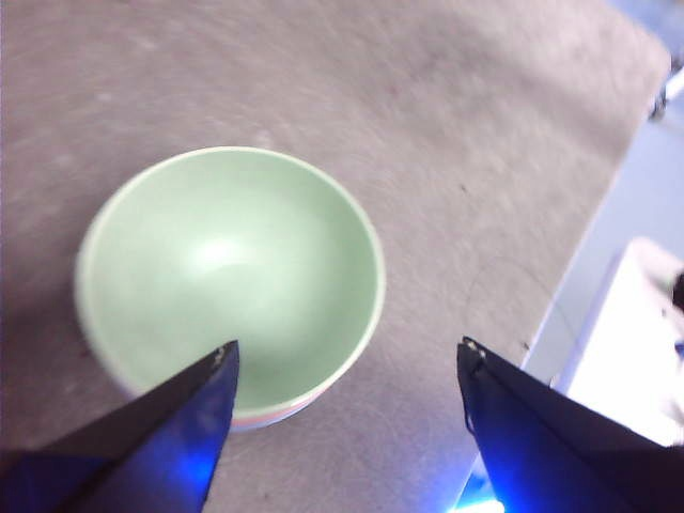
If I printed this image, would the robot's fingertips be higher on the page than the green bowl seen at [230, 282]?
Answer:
no
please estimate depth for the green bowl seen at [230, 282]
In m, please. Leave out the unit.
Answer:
0.339
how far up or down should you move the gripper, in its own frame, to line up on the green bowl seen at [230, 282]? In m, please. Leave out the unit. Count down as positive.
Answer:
0.064
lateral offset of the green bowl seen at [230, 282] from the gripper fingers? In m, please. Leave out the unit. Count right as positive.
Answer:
-0.085
